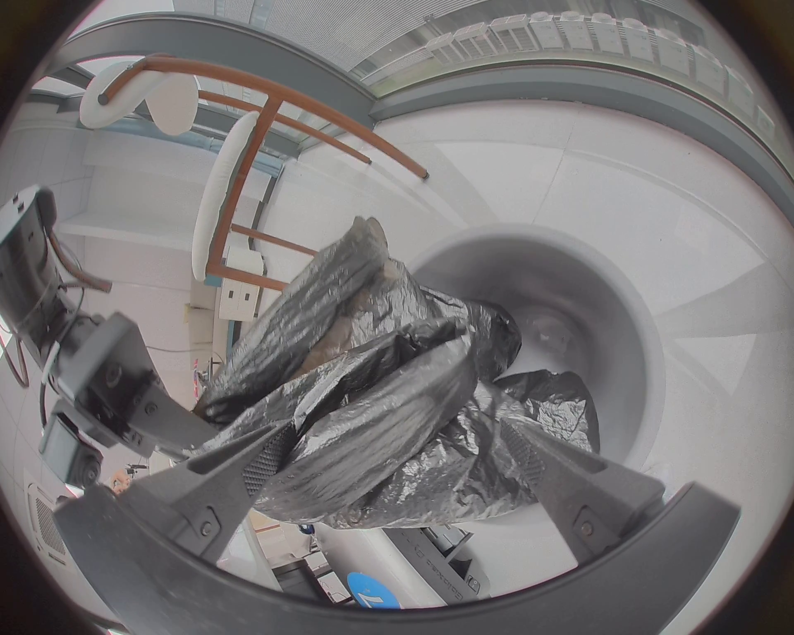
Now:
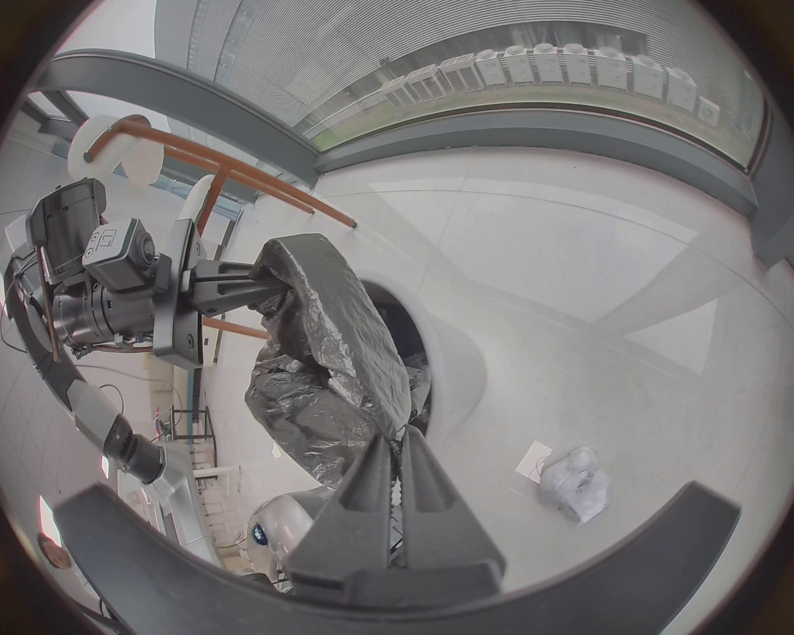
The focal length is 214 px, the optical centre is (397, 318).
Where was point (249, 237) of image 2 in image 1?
[292, 194]
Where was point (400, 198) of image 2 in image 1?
[485, 149]
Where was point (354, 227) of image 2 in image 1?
[424, 179]
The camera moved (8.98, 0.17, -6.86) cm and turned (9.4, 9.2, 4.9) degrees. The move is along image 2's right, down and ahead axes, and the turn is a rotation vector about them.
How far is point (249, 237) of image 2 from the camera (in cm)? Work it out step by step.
Match in image 1: (292, 194)
Lens distortion: too large to triangulate
Depth by eye ≈ 144.3 cm
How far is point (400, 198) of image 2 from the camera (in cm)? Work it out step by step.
Match in image 1: (485, 149)
Lens distortion: too large to triangulate
Depth by eye ≈ 51.8 cm
